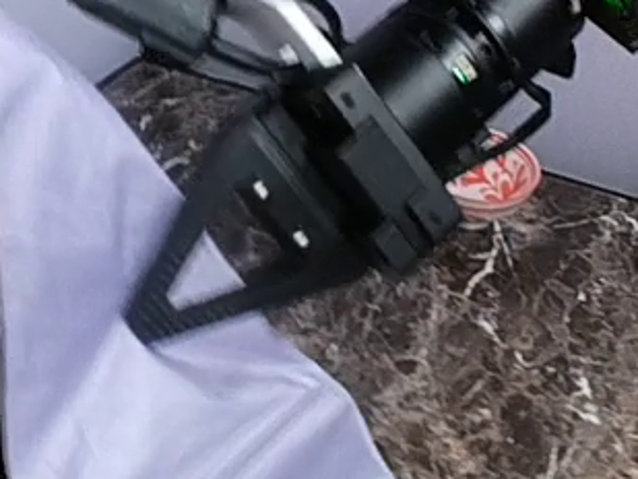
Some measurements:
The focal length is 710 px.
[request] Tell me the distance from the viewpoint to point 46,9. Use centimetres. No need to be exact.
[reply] About 72 centimetres from the camera.
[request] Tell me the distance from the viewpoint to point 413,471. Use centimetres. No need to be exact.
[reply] About 45 centimetres from the camera.
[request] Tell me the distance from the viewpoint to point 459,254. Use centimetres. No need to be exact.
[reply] About 61 centimetres from the camera.
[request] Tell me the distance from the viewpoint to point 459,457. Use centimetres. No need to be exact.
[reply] About 46 centimetres from the camera.
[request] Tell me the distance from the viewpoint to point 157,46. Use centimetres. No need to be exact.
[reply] About 22 centimetres from the camera.
